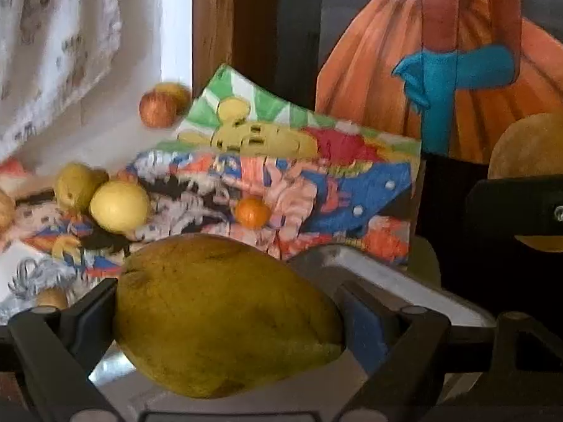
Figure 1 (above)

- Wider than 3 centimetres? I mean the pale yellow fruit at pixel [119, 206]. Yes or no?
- yes
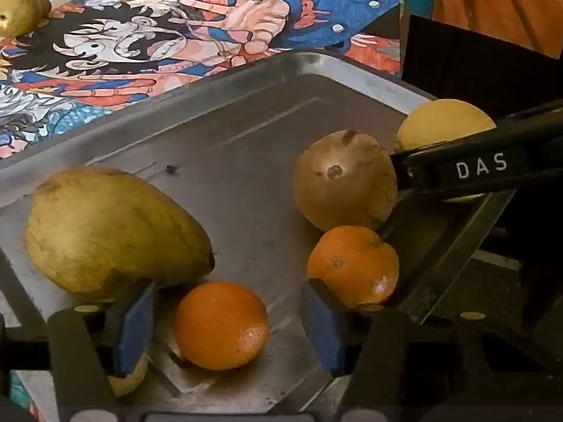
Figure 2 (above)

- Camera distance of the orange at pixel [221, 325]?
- 15.1 centimetres
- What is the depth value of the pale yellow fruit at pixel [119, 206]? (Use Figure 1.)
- 46.2 centimetres
